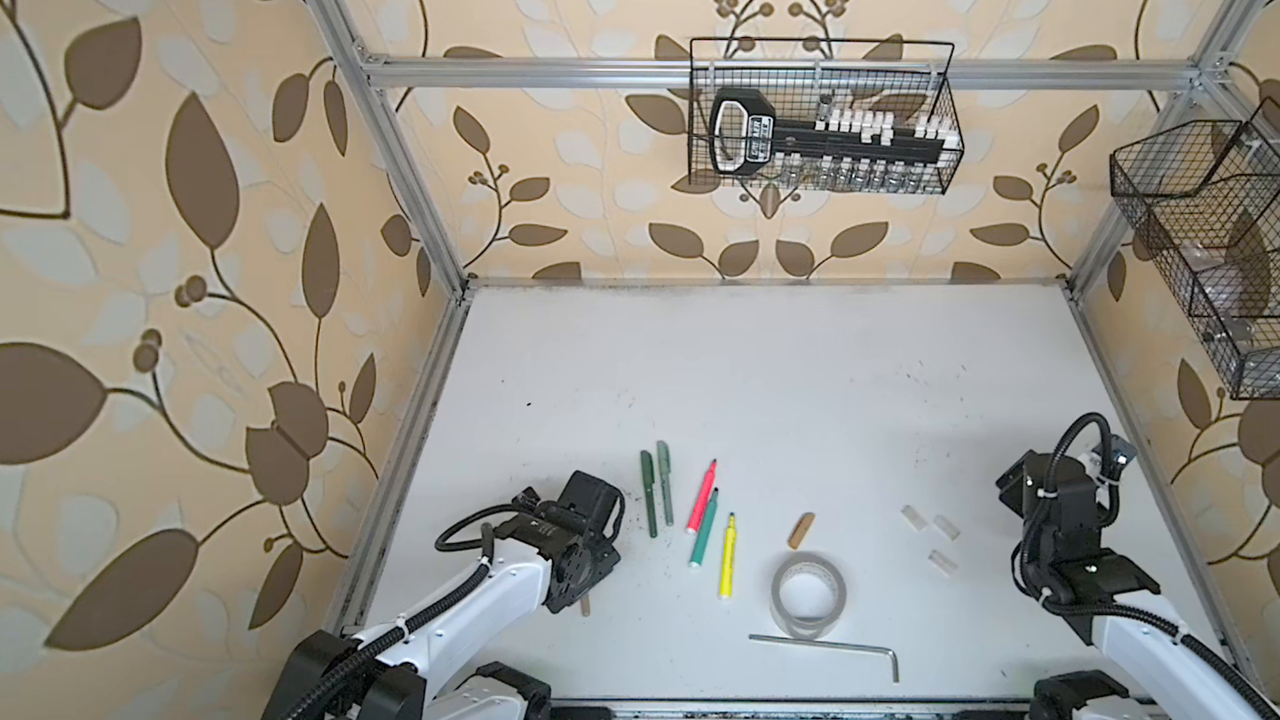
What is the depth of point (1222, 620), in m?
0.887
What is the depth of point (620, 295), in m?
1.217
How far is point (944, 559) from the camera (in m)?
0.893
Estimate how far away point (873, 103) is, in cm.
96.4
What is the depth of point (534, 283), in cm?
125.4
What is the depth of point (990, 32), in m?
0.900
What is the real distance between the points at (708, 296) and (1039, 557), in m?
0.735
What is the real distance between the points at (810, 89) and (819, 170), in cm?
13.9
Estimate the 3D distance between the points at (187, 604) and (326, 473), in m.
0.248
